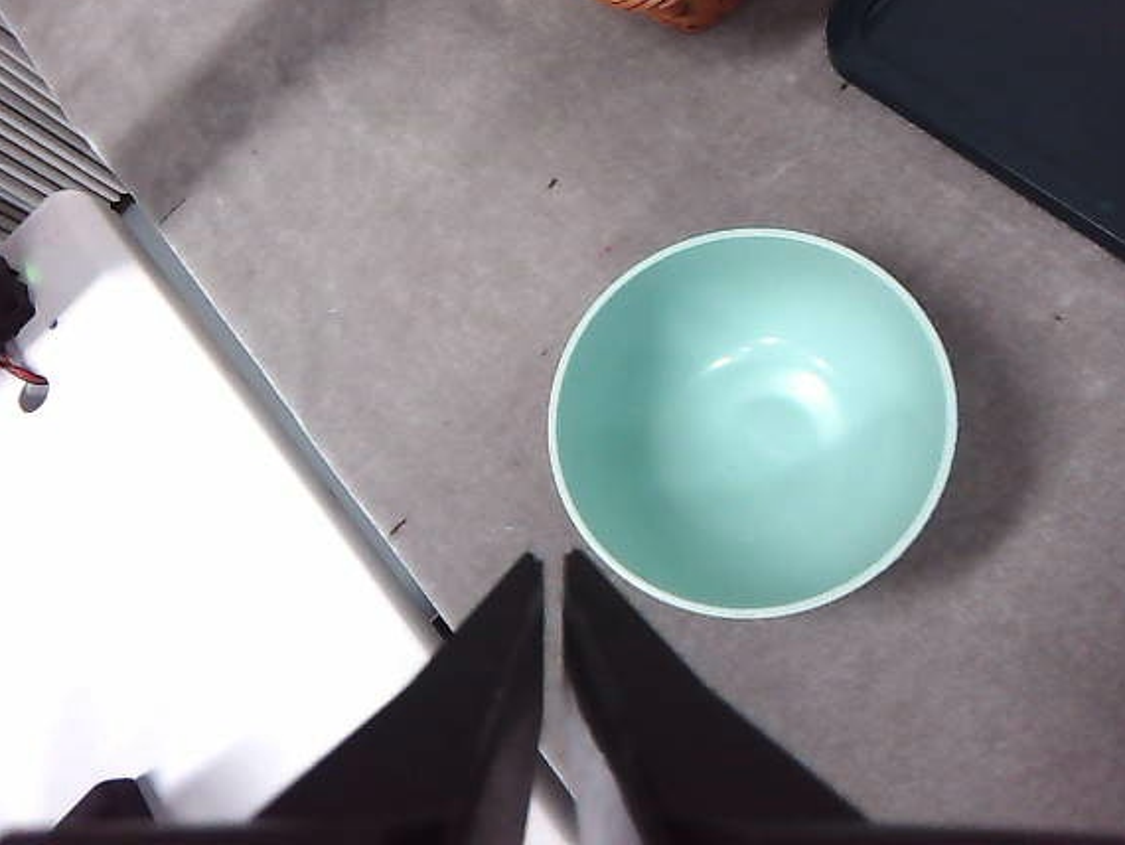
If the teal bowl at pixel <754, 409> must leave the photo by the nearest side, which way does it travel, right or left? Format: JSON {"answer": "right"}
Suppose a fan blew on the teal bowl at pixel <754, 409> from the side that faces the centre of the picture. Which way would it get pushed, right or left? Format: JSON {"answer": "right"}
